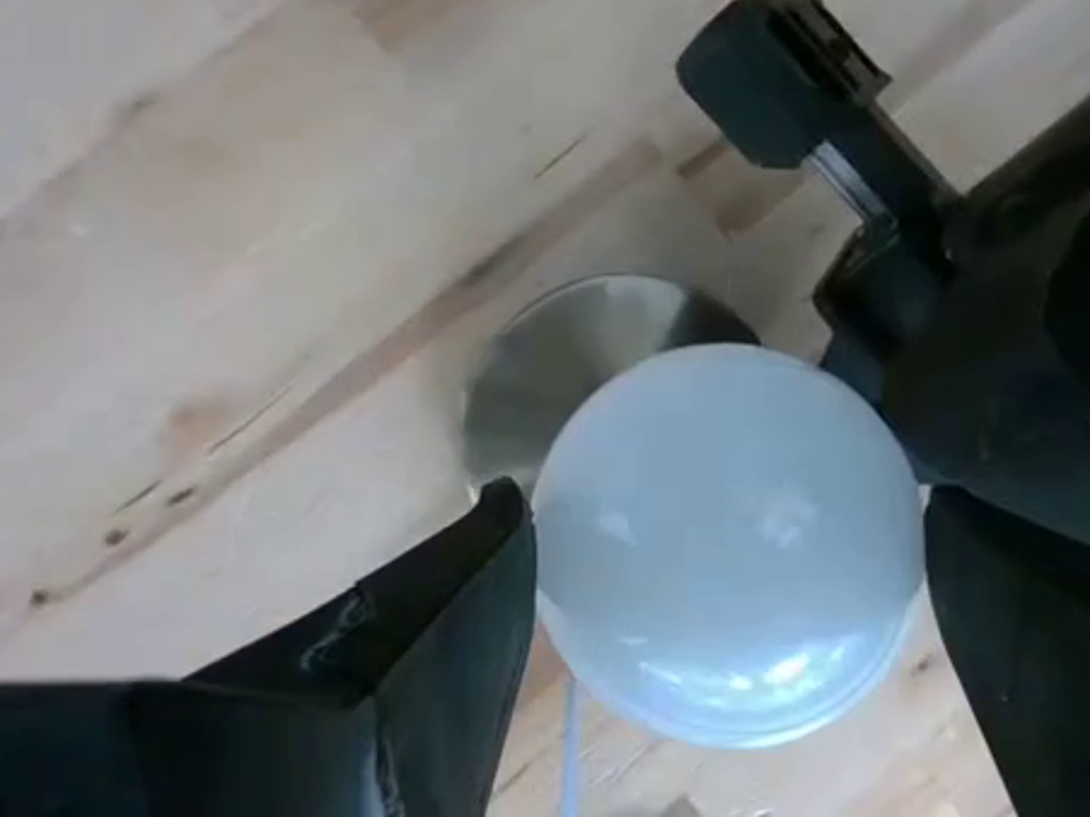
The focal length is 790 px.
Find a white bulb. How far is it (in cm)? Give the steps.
Location: (731, 499)
Edge pixels: (728, 346), (728, 745)
Span in pixels = 745 - 346 = 399 px
Physical span ~ 5.7 cm
Distance = focal length * physical span / span in pixels = 790 * 5.7 / 399 = 11.3 cm
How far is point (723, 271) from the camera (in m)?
0.25
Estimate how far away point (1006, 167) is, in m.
0.16
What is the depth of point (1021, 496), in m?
0.12
